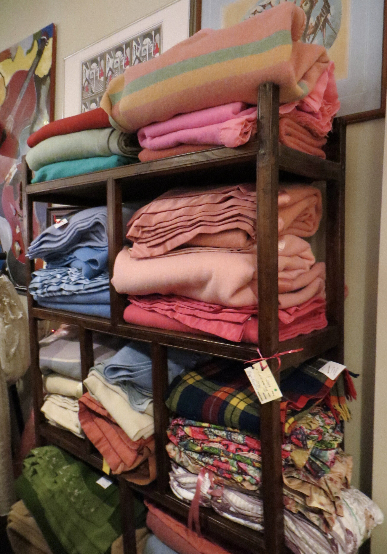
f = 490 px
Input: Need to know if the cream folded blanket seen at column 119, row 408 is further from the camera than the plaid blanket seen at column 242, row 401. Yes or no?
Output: Yes.
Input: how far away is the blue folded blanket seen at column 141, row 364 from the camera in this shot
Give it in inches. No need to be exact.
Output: 54
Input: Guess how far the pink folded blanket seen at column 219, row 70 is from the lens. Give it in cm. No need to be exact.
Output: 104
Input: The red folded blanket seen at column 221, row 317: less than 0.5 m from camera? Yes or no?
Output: No.
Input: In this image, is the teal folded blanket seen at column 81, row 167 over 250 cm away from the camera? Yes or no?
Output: No.
